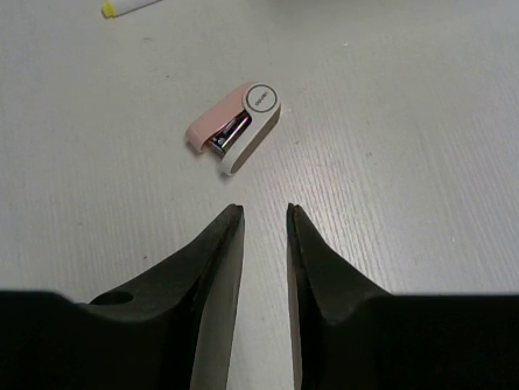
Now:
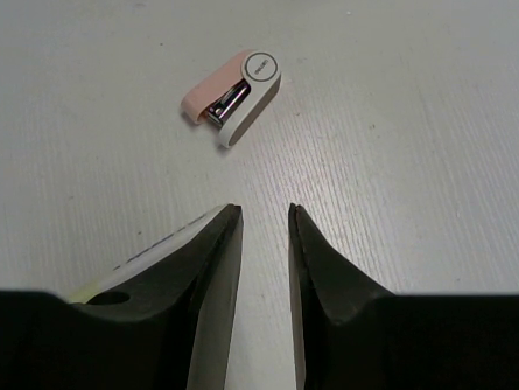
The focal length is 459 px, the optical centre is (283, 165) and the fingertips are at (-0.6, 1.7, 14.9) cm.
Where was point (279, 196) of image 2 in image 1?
[279, 222]
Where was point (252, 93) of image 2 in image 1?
[253, 124]
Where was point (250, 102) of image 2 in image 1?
[251, 131]
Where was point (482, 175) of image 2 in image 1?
[476, 201]
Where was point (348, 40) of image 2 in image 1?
[344, 71]
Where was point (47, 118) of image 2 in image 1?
[58, 147]
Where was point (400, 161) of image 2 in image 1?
[396, 188]
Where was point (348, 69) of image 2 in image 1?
[345, 99]
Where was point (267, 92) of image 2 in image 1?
[267, 122]
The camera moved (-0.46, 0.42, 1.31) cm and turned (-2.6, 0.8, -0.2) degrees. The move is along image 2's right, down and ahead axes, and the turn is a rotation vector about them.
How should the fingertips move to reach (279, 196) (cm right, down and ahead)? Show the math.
Match in image 1: (279, 222)
Lens distortion: small
Without the rotation = (279, 222) rotated by (2.6, -0.8, 0.2) degrees = (272, 201)
Disparity in x = 272 - 279 = -7 px, too small to triangulate
Estimated depth ≈ 30.5 cm
Right of the camera = (x - centre x) * depth / focal length = (279 - 283) * 30.5 / 459 = -0.3 cm
Down from the camera = (y - centre y) * depth / focal length = (196 - 165) * 30.5 / 459 = 2.1 cm
From the fingertips = (right, down, depth) - fingertips = (-0.3, 2.1, 30.5) - (-0.6, 1.7, 14.9) = (0.3, 0.4, 15.6) cm
Between the fingers? no
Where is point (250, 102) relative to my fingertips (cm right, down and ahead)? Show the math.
Match in image 1: (251, 131)
Lens distortion: small
Without the rotation = (251, 131) rotated by (2.6, -0.8, 0.2) degrees = (245, 110)
Disparity in y = 110 - 102 = 8 px, too small to triangulate
Estimated depth ≈ 29.2 cm
Right of the camera = (x - centre x) * depth / focal length = (250 - 283) * 29.2 / 459 = -2.1 cm
Down from the camera = (y - centre y) * depth / focal length = (102 - 165) * 29.2 / 459 = -4.0 cm
From the fingertips = (right, down, depth) - fingertips = (-2.1, -4.0, 29.2) - (-0.6, 1.7, 14.9) = (-1.5, -5.7, 14.3) cm
Between the fingers? no
